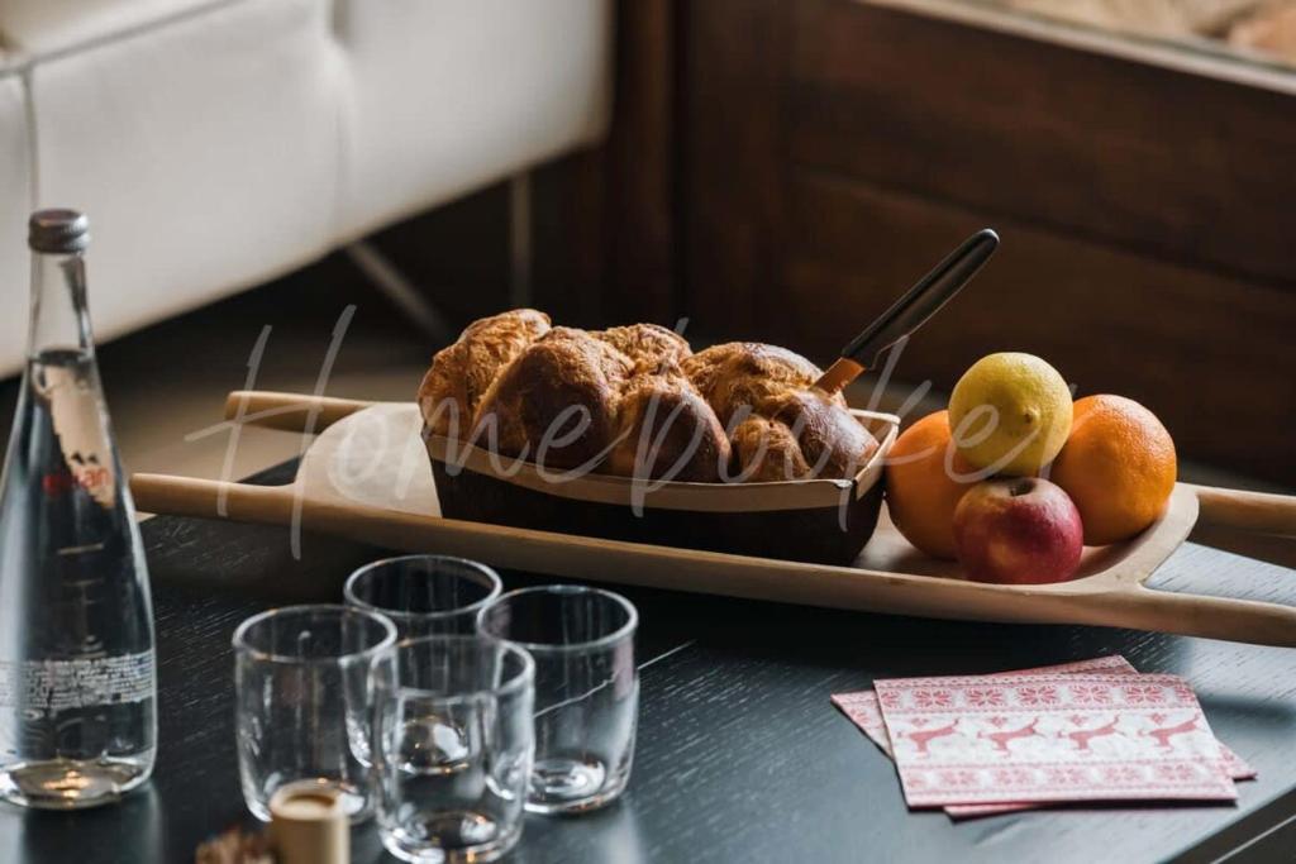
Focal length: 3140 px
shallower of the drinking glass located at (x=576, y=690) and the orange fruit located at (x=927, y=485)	drinking glass
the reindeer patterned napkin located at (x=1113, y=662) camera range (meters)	1.5
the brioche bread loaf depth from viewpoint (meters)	1.6
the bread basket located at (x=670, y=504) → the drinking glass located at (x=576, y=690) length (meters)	0.2
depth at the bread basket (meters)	1.6
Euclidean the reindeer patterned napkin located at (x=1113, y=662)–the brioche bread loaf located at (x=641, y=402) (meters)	0.3
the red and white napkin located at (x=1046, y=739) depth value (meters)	1.4
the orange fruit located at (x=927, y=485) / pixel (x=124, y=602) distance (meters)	0.4
